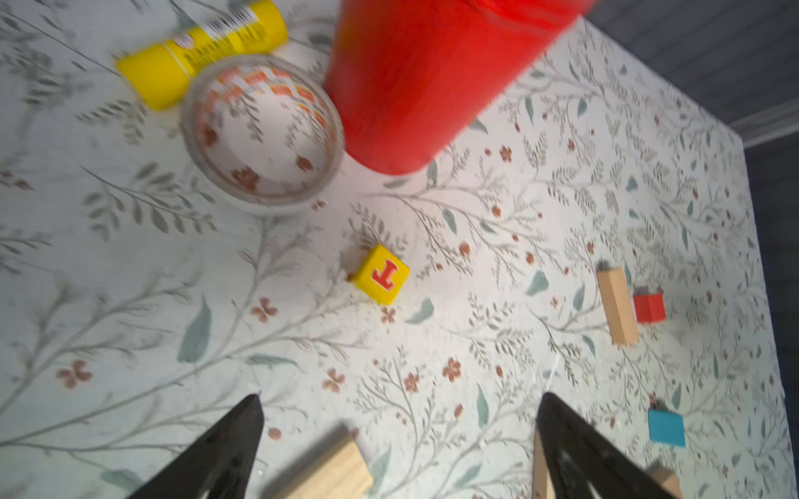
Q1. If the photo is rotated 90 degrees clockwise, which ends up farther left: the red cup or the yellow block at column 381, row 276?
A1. the yellow block

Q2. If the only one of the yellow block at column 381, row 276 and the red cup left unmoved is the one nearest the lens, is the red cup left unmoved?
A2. yes

